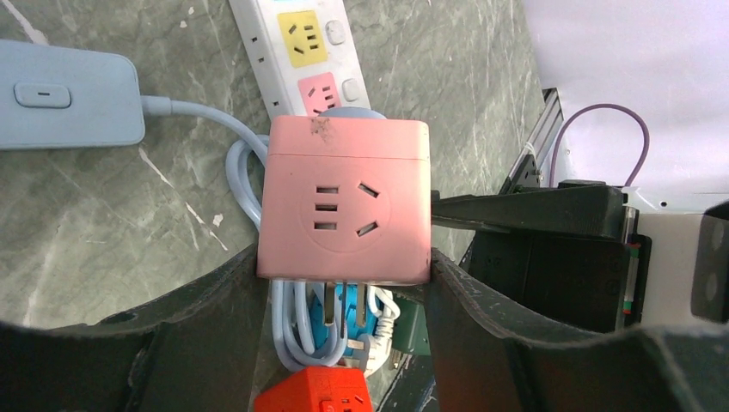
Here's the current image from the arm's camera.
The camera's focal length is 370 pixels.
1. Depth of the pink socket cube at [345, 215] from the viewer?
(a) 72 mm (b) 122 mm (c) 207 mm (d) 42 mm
b
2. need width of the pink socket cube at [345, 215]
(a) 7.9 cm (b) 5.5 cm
b
